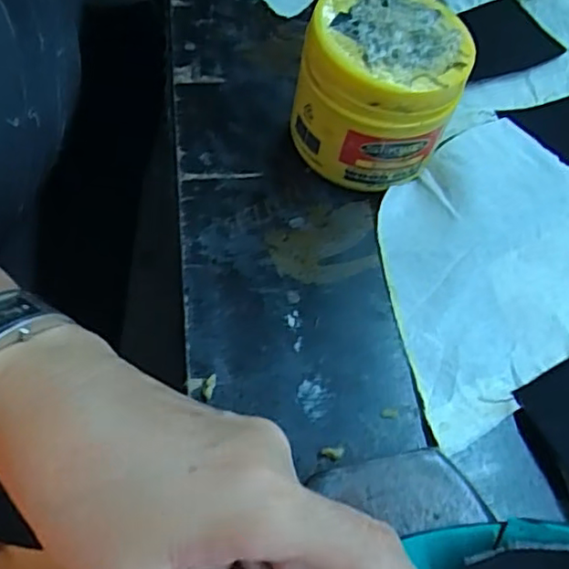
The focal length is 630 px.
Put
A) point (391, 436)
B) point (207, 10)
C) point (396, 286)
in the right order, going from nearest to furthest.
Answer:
point (391, 436)
point (396, 286)
point (207, 10)

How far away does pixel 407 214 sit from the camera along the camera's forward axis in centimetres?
39.0

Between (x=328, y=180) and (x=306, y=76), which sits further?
(x=328, y=180)

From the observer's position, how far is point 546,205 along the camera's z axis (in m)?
0.39

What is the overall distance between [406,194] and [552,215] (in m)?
0.09

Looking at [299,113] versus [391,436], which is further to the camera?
[299,113]

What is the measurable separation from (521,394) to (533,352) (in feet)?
0.09

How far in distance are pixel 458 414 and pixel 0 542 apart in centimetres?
23.3

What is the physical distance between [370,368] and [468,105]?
20.0 cm

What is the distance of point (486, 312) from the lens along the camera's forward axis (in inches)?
14.33

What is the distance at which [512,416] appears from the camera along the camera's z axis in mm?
340

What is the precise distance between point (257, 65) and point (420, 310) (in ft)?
0.71

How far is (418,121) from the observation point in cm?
33.7

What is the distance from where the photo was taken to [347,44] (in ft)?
1.07

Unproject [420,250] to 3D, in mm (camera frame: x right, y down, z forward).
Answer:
(81, -20, 375)

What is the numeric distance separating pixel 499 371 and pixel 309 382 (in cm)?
10.7

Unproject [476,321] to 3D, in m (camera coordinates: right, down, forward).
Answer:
(0.110, 0.021, 0.362)

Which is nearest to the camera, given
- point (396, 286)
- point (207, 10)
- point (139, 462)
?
point (139, 462)

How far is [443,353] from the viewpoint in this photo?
35.2cm

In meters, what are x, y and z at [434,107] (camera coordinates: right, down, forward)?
(0.080, -0.095, 0.331)

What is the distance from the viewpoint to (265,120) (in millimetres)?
416

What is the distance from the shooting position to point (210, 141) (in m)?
0.41
